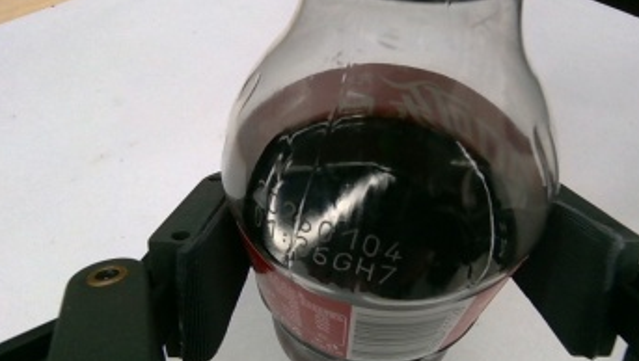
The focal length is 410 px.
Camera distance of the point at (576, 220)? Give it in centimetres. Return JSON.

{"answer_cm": 8.0}

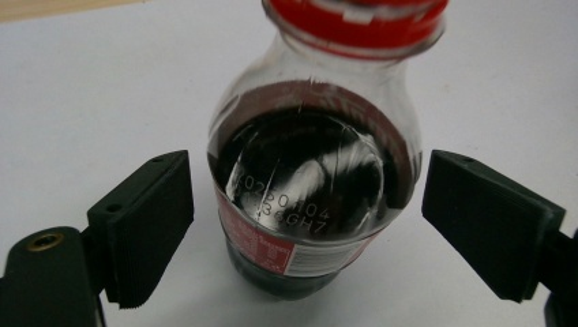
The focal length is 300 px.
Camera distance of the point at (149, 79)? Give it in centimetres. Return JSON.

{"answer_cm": 23.7}

